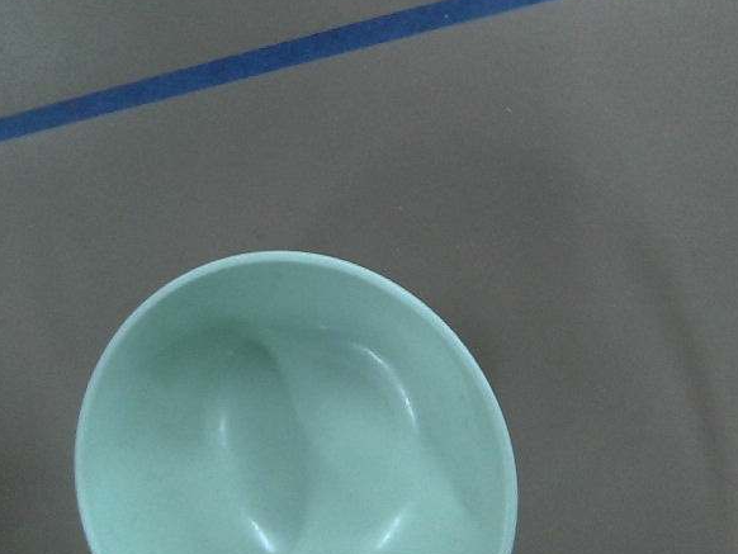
The camera is separated from the spot at pixel column 282, row 96 by twenty-three centimetres.
The vector from the spot at pixel column 162, row 296 to the spot at pixel column 597, row 42 has a length of seventeen centimetres.
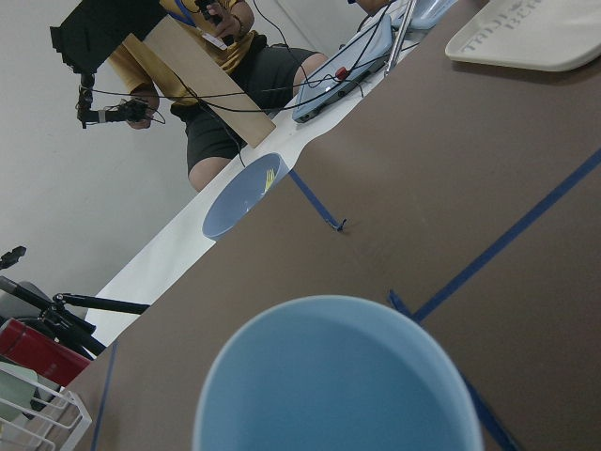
The camera is separated from the spot at pixel column 495, row 395 by twenty-five centimetres.
The vector from the spot at pixel column 500, row 183 to the spot at pixel column 36, row 152 has a length of two hundred thirty-eight centimetres.
